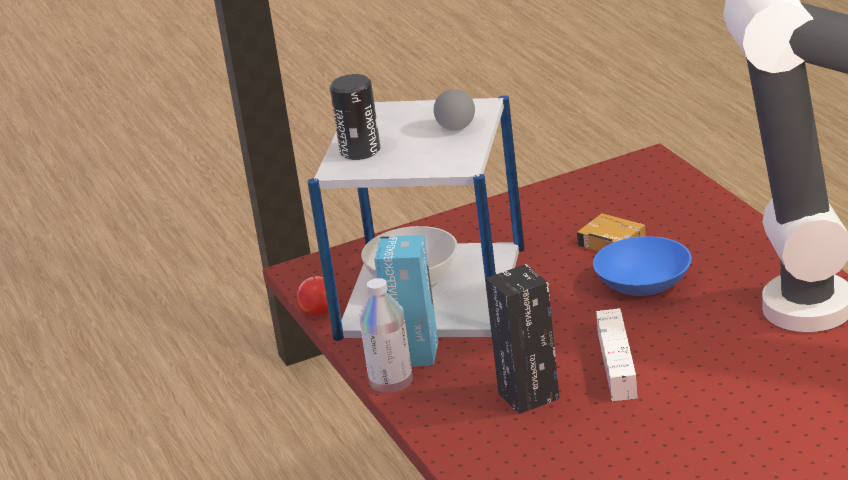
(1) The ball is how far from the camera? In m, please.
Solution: approx. 2.98 m
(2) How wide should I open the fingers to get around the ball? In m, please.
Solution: approx. 0.07 m
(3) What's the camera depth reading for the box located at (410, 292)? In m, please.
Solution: approx. 2.89 m
